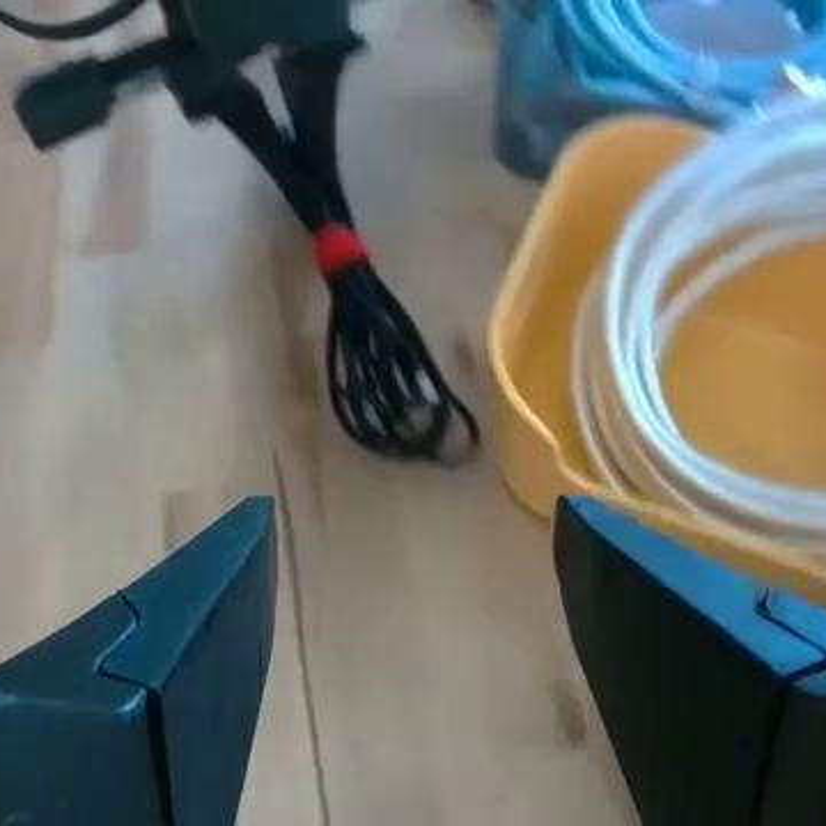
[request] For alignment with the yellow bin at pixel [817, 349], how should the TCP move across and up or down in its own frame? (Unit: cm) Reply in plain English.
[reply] To line the gripper up with the yellow bin at pixel [817, 349] in its own frame, it should move 17.2 centimeters to the right and 2.7 centimeters down.
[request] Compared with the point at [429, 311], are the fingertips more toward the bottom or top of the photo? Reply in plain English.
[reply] The fingertips are nearer the bottom of the photo than the point at [429, 311].
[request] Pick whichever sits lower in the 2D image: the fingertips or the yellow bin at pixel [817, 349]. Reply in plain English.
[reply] The fingertips are lower in the 2D image.
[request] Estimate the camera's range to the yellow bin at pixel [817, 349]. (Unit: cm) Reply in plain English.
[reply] The scene depth at the yellow bin at pixel [817, 349] is 29.9 centimeters.
